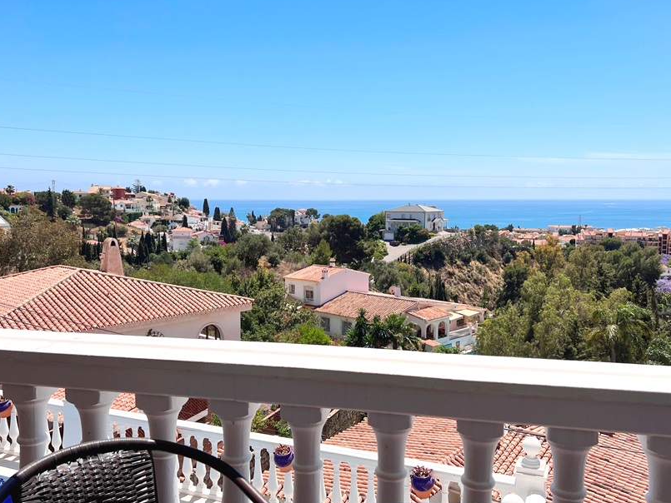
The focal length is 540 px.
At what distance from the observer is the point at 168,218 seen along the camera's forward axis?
119 feet

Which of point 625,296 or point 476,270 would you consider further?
point 476,270

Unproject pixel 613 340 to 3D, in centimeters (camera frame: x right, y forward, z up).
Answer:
(1146, 2223, -366)

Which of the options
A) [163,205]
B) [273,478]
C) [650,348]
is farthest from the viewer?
[163,205]

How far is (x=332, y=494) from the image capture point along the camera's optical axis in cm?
261

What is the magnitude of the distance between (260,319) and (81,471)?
23.8 m

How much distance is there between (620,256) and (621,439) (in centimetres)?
3009

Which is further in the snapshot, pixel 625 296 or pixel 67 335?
pixel 625 296

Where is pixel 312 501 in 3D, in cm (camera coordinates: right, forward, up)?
(-4, 89, -41)

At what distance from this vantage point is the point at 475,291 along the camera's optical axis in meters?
33.6

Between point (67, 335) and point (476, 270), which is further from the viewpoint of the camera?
point (476, 270)

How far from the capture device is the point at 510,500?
2.37 m

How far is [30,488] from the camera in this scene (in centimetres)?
74

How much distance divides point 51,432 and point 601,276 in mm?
28264

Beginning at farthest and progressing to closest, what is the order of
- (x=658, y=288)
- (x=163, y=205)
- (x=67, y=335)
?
(x=163, y=205)
(x=658, y=288)
(x=67, y=335)

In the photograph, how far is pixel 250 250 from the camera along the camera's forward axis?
31.1 meters

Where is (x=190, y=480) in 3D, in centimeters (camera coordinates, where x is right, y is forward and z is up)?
(-81, 305, -128)

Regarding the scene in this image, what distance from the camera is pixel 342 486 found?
3545 mm

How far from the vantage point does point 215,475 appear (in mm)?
2848

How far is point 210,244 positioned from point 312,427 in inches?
1251

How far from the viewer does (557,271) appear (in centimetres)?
2890

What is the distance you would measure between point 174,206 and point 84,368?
39634mm

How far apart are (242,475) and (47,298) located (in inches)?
484
